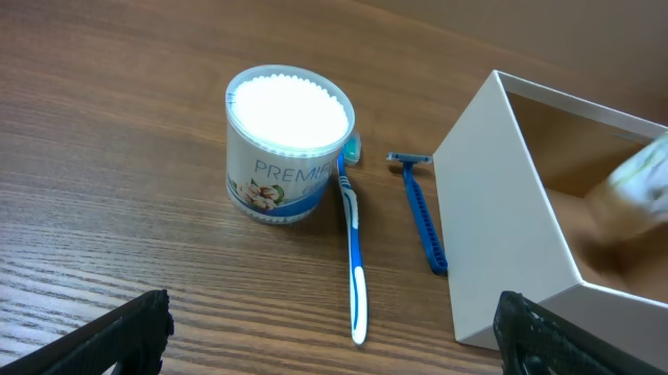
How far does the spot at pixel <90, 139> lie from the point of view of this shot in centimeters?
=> 25.3
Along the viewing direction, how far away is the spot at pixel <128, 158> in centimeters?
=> 25.1
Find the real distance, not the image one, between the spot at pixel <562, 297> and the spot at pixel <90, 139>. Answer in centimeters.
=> 32.0
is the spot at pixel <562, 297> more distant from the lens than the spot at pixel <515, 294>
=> yep
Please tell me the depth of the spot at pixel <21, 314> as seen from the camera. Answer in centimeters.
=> 17.7
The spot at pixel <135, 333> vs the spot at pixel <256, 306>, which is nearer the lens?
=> spot at pixel <135, 333>
